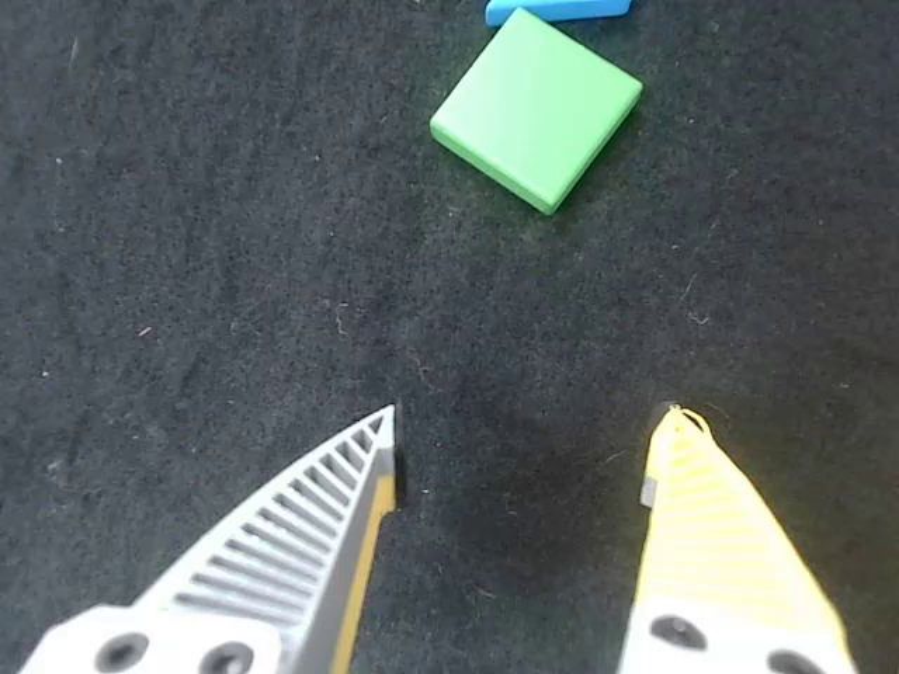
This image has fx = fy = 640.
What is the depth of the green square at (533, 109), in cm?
14.5
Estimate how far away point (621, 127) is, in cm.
15.2
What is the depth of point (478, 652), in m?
0.14
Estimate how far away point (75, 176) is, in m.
0.17
